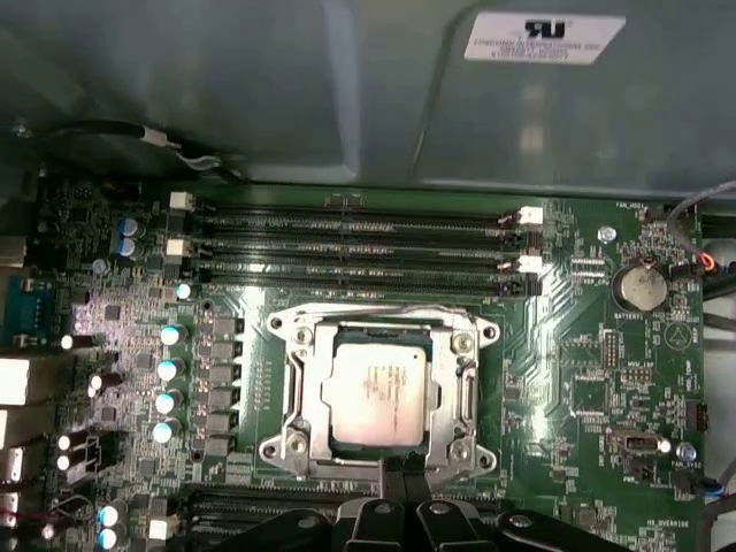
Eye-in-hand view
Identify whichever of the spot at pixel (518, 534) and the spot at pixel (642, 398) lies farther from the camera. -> The spot at pixel (642, 398).
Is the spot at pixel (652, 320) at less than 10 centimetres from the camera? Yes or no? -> No.
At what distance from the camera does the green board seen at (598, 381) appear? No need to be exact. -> Around 20 centimetres.
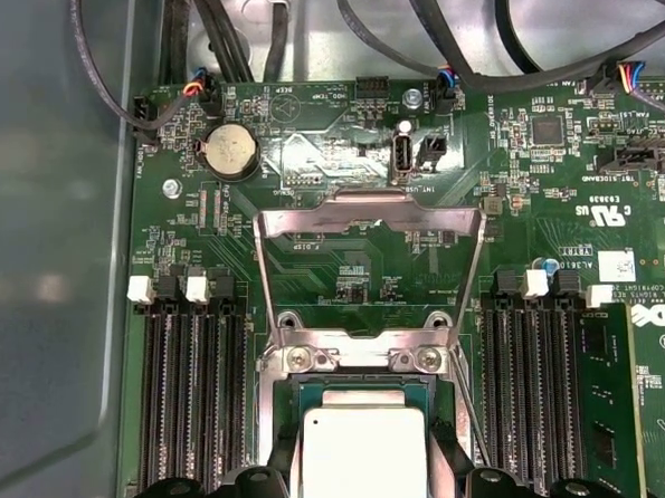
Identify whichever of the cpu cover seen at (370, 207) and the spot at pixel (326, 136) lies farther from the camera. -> The spot at pixel (326, 136).
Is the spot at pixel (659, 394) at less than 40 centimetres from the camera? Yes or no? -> Yes.
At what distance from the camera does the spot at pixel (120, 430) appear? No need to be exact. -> Around 16 centimetres.
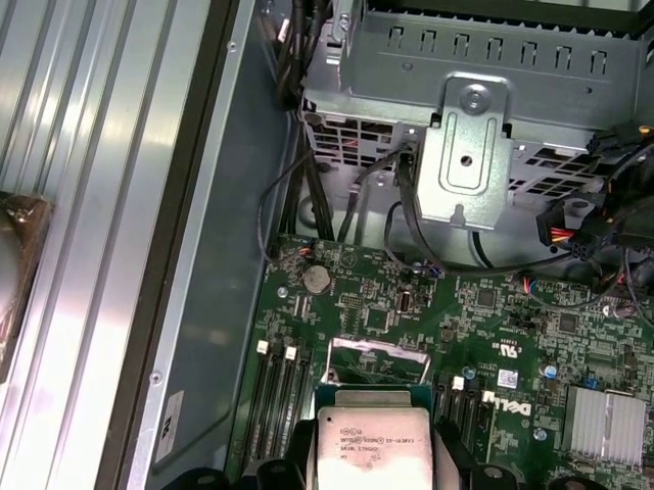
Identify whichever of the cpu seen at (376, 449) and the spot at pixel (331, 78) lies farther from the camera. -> The spot at pixel (331, 78).
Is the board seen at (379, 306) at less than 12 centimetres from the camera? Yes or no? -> No.
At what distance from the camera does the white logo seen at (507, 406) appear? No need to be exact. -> Around 28 centimetres.
